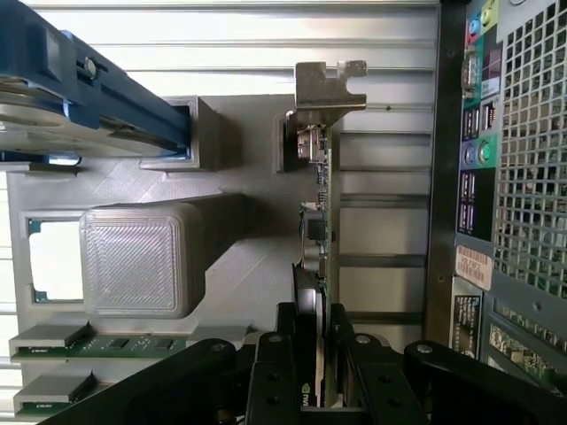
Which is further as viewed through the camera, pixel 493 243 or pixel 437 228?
pixel 437 228

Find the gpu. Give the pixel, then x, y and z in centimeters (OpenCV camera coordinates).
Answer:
[323, 222], at (1.7, 0.3, 14.6)

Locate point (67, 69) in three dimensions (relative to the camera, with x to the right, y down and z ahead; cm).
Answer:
(-5.4, -3.7, 8.7)

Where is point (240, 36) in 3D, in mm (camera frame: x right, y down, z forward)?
(-27, -116, 223)

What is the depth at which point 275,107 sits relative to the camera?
0.719 ft

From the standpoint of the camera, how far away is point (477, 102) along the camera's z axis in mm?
187

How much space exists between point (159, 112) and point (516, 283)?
17.5 cm

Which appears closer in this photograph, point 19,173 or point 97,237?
point 97,237

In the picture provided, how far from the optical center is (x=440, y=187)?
0.21 meters

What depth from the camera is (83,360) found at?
0.691ft

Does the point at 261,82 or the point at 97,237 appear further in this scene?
the point at 261,82

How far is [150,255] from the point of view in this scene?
0.09 meters

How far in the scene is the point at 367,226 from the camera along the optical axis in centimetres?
23.3

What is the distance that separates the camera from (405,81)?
0.22m

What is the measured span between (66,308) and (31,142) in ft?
0.37

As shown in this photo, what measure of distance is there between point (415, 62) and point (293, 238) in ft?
0.45

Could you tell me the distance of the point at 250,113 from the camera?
219 mm

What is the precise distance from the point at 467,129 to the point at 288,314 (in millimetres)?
150

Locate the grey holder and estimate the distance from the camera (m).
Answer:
(240, 266), 0.229 m
